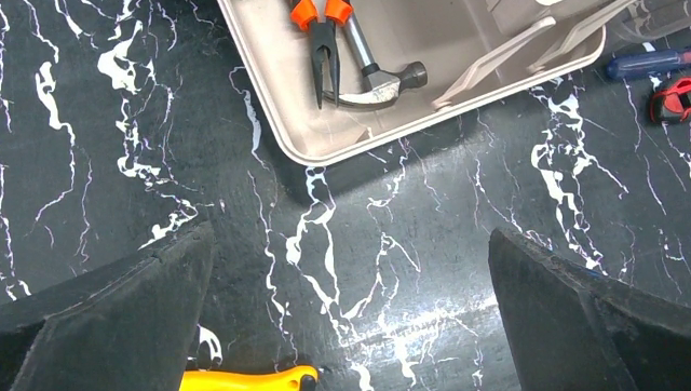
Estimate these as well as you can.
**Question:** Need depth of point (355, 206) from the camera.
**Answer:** 36.4 cm

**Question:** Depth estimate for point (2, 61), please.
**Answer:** 34.8 cm

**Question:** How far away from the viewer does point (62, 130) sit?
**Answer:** 34.8 cm

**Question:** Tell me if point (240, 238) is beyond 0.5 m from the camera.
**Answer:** no

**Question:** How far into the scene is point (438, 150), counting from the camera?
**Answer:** 37.6 cm

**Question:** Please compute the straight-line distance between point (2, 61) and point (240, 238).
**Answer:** 22.2 cm

